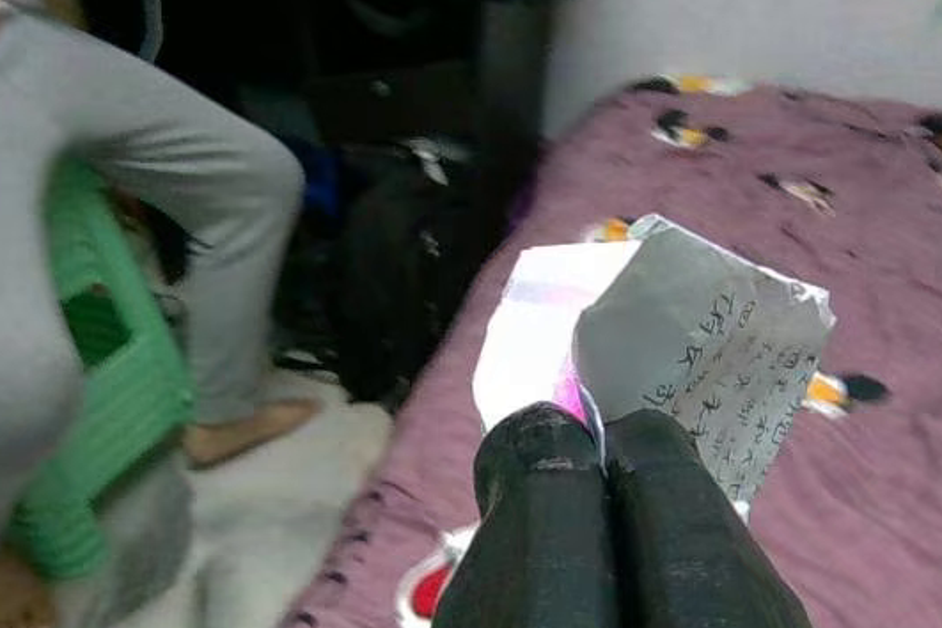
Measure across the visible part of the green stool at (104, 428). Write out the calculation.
Actual size ≈ 44.6 cm
Edge pixels: (88, 574), (127, 233)
Size in pixels = √((127 − 88)² + (574 − 233)²) = 343 px
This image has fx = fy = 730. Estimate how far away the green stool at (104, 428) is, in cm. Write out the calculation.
Depth = focal length × actual size ÷ size in pixels = 730 × 44.6 ÷ 343 = 94.9 cm
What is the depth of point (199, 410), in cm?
103.4
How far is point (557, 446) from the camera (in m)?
0.08
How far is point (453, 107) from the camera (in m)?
1.08
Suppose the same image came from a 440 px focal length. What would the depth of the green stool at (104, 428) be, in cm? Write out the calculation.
Depth = focal length × actual size ÷ size in pixels = 440 × 44.6 ÷ 343 = 57.2 cm
